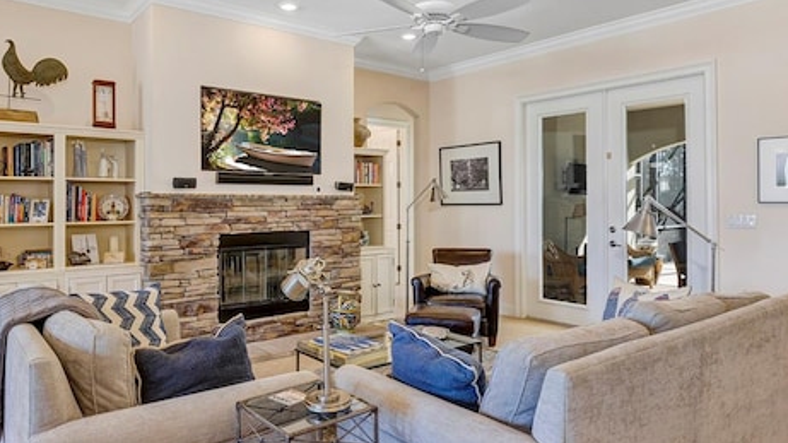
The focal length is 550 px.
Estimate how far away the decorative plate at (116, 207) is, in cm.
464.8
